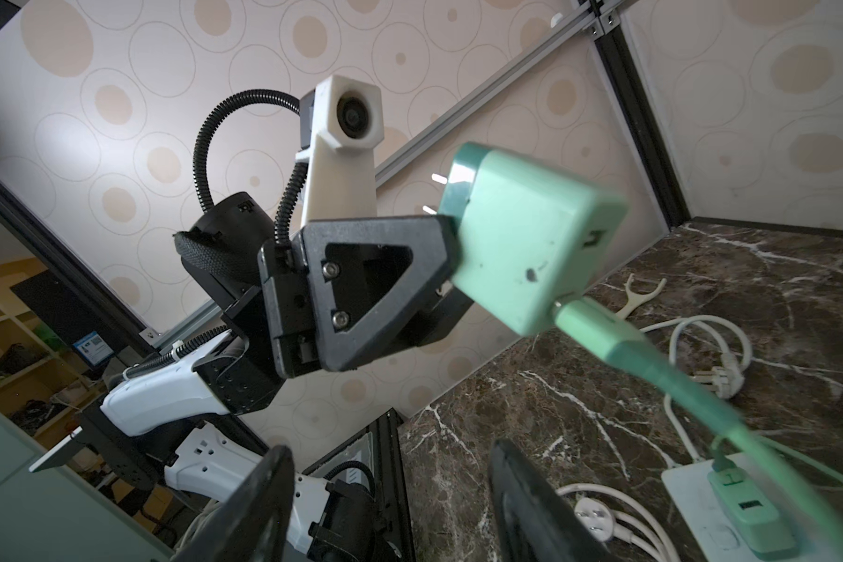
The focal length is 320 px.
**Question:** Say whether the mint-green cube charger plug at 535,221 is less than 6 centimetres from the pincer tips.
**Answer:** nope

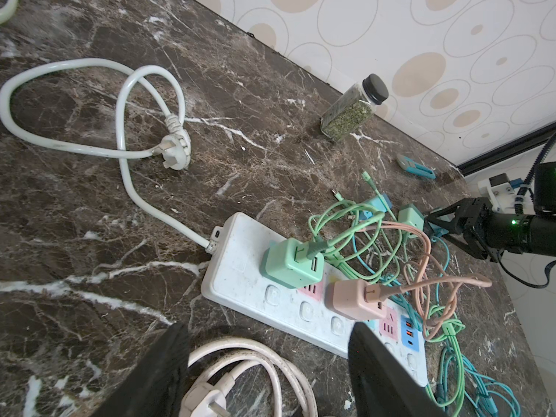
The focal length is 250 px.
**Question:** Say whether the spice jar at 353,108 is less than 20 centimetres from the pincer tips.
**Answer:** nope

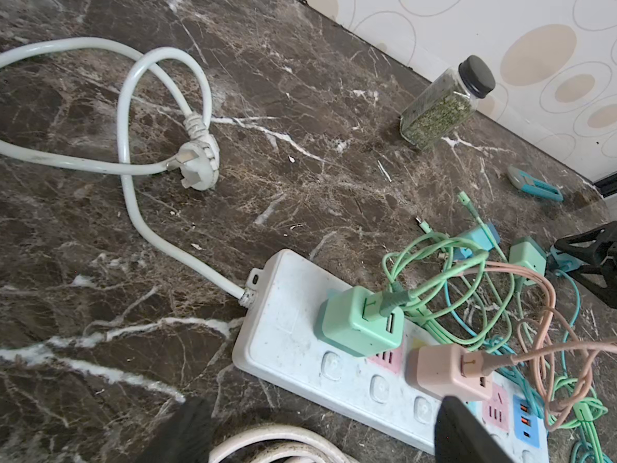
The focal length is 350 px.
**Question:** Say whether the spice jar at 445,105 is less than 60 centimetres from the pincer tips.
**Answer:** yep

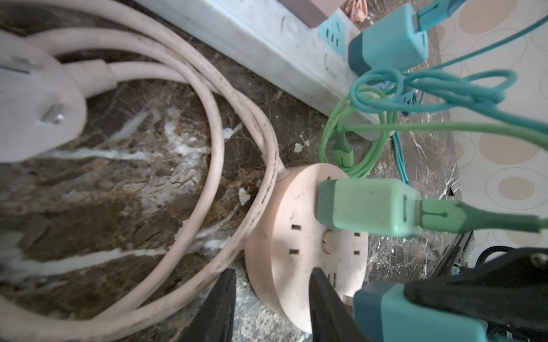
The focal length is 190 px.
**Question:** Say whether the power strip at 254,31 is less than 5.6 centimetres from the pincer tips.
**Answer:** nope

